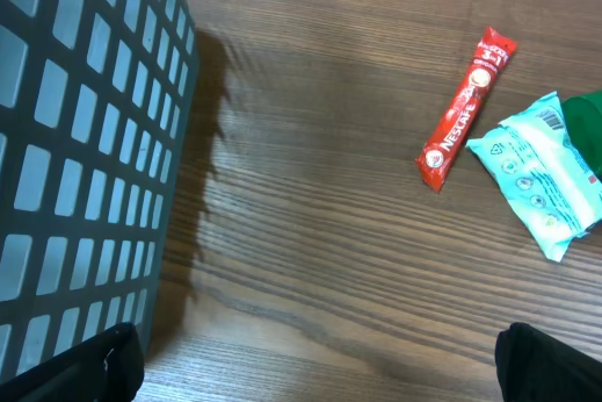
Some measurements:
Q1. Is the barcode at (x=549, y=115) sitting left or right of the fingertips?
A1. right

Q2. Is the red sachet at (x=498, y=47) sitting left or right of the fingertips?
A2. right

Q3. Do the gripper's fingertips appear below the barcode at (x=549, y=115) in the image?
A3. yes

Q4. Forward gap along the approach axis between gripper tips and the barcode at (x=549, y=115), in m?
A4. roughly 0.234 metres

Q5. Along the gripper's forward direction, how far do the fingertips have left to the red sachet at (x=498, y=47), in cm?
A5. roughly 29.3 centimetres

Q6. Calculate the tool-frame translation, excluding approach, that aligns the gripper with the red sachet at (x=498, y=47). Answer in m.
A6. right 0.155 metres and up 0.055 metres

